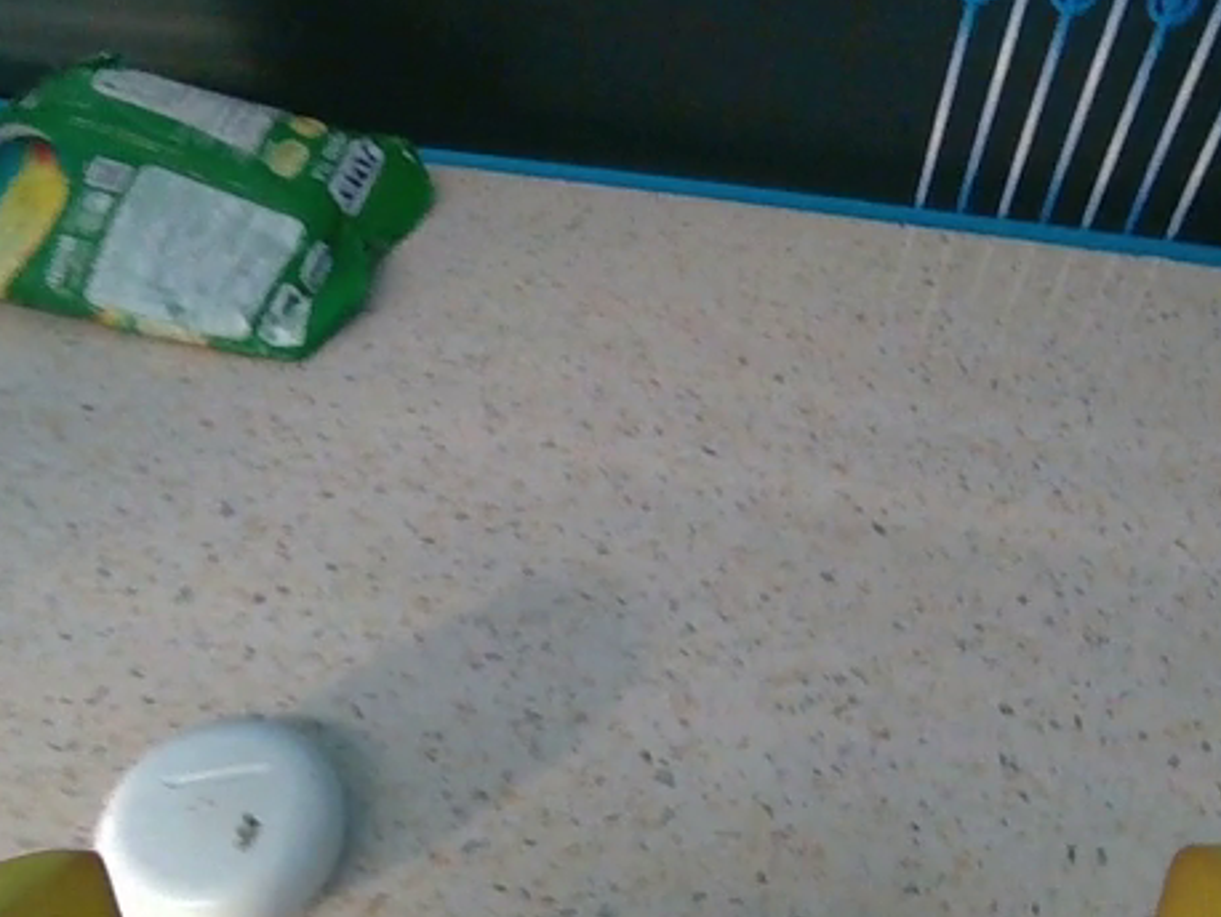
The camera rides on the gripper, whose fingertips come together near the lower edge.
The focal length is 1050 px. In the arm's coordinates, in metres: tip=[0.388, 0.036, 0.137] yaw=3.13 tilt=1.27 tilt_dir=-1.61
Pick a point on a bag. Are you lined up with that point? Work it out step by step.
Bag: at (139, 201)
Spot straight below the gripper: below the image
Gap right in the image ≈ -0.161 m
Gap up in the image ≈ 0.291 m
Image right, in the arm's axes = (cos(yaw), sin(yaw)) = (cos(3.13), sin(3.13)) = (-1.000, 0.012)
Image up, in the arm's axes = (-sin(yaw), cos(yaw)) = (-0.012, -1.000)
Move = gap right · image right + gap up · image up = -0.161 · (-1.000, 0.012) + 0.291 · (-0.012, -1.000) = (0.158, -0.293) m
Target = tip + move = (0.388, 0.036) + (0.158, -0.293) = (0.546, -0.257) m
Distance to move = √(0.158² + (-0.293)²) = 0.333 m
Lined up (within 0.02 m)? 0.333 ≥ 0.02, so no
